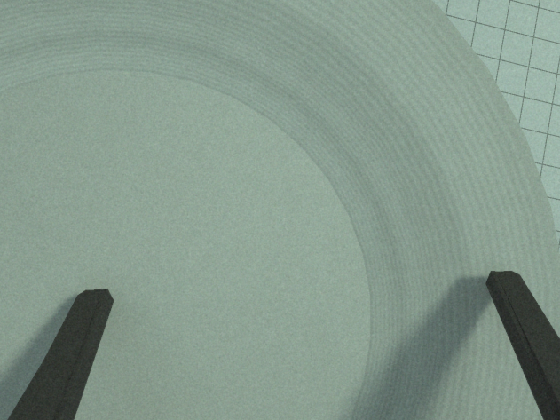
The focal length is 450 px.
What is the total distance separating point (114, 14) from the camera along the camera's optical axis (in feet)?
0.364

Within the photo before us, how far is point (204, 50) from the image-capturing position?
113mm

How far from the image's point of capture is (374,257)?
0.378ft

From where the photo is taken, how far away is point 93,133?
0.374ft

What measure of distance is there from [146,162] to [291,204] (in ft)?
0.123

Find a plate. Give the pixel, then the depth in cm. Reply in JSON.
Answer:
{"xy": [231, 210], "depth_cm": 11.5}

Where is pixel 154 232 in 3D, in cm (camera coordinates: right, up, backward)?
(-3.1, -0.6, -11.4)

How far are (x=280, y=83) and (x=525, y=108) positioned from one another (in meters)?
0.071

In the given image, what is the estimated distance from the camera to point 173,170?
11.5 centimetres

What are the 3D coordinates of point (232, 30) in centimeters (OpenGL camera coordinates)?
(-1.2, 4.4, -11.1)

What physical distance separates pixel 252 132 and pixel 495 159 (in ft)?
0.202

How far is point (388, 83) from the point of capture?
0.110 metres

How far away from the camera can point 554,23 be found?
0.125 meters

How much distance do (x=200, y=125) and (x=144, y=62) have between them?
0.81 inches

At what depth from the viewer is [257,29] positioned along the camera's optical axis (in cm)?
11.1
